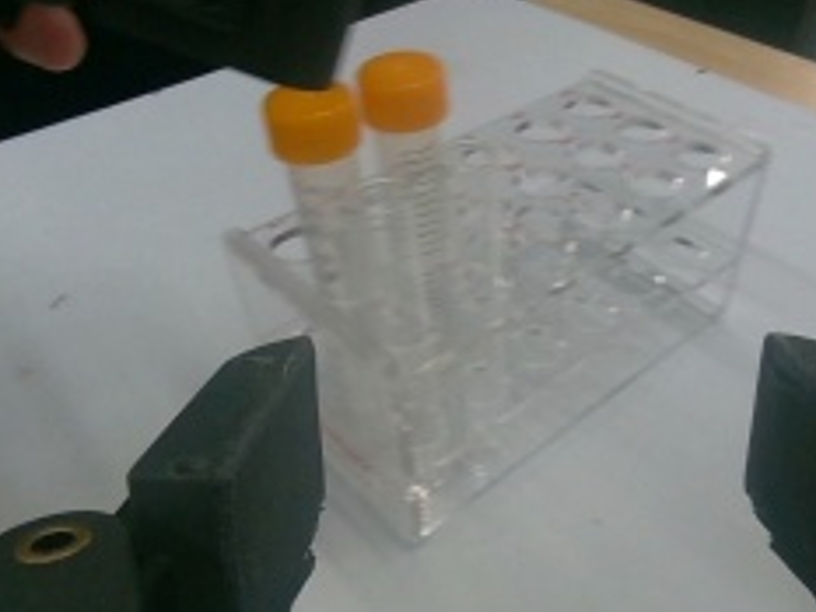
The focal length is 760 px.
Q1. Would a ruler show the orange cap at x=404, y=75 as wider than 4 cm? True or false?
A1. False.

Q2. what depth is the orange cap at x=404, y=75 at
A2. Roughly 17.2 cm.

